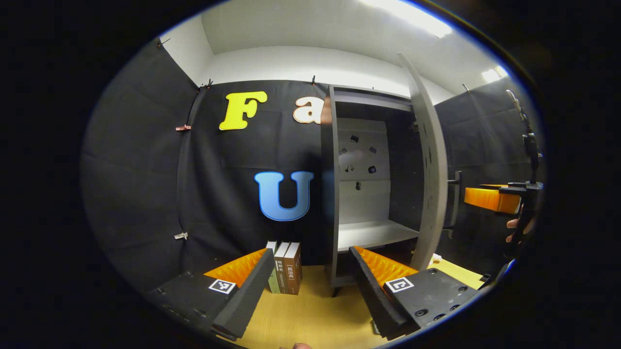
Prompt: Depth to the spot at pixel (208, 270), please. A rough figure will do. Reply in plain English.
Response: The depth of the spot at pixel (208, 270) is 66 cm.

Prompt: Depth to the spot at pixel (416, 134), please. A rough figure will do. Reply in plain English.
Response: The depth of the spot at pixel (416, 134) is 52 cm.

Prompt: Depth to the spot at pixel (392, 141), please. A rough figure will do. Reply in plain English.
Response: The depth of the spot at pixel (392, 141) is 73 cm.

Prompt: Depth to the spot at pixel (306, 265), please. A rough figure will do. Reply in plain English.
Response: The depth of the spot at pixel (306, 265) is 85 cm.

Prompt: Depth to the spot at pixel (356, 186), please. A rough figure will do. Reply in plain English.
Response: The depth of the spot at pixel (356, 186) is 77 cm.

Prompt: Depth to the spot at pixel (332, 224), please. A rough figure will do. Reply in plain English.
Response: The depth of the spot at pixel (332, 224) is 47 cm.

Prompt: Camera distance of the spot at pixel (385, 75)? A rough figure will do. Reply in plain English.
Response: The picture puts the spot at pixel (385, 75) at a depth of 102 cm.

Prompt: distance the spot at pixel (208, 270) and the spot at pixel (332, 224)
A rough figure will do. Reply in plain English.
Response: The actual distance between the spot at pixel (208, 270) and the spot at pixel (332, 224) is close to 90 cm.

